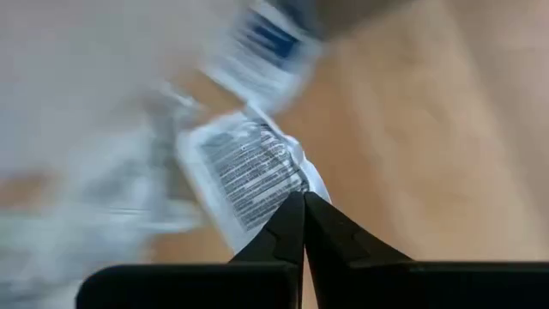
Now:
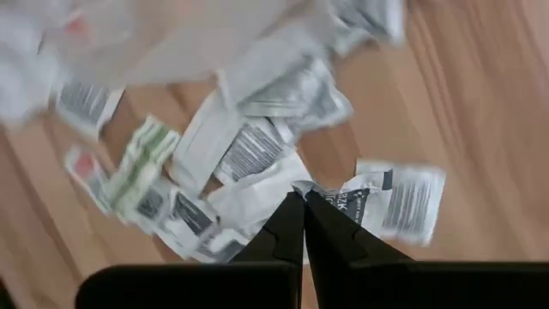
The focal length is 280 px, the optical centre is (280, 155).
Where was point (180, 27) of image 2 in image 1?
[36, 114]
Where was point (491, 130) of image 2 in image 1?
hidden
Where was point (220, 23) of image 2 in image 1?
[76, 115]
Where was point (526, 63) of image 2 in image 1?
[371, 190]
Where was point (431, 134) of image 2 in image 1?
hidden
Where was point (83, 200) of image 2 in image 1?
out of view
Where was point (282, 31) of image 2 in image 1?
[134, 130]
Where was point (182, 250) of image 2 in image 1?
out of view
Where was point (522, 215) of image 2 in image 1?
out of view
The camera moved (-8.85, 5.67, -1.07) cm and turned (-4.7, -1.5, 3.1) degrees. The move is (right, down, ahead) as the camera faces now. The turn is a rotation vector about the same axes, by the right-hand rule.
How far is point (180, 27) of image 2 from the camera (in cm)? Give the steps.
Match in image 1: (36, 114)
Lens distortion: small
With the camera's turn undone = (36, 114) rotated by (4.7, 1.5, -3.1) degrees = (43, 104)
Parallax in x = 43 - 180 = -137 px
Pixels from centre = 43 - 280 = -237 px
Depth = (focal length * move right - pixels from centre * move ahead) / parallax = (280 * (-8.85) - (-237) * (-1.07)) / (-137) = (-2478 - 253.59) / (-137) = -2731.59 / (-137) = 19.9 cm
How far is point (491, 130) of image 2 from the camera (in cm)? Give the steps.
Match in image 1: hidden, so can't triangulate
Depth by eye ~ 16.9 cm
